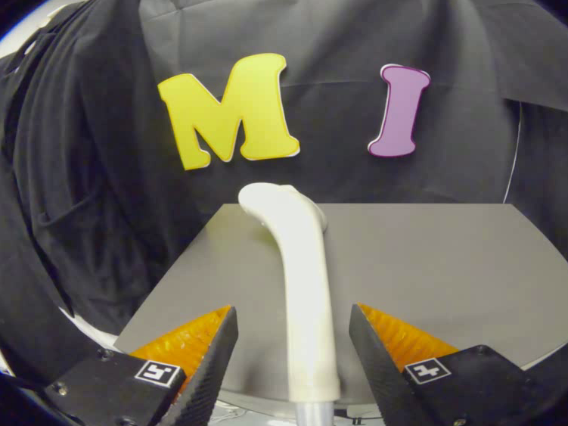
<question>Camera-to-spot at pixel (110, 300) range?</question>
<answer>Approx. 0.240m</answer>
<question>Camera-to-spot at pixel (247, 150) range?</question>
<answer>Approx. 0.627m</answer>
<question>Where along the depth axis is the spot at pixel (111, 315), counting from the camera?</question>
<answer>Approx. 0.254m</answer>
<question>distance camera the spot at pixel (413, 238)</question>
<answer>Approx. 0.243m</answer>
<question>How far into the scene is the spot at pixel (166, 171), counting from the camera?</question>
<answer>Approx. 0.270m</answer>
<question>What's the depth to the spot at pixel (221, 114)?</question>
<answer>Approx. 0.572m</answer>
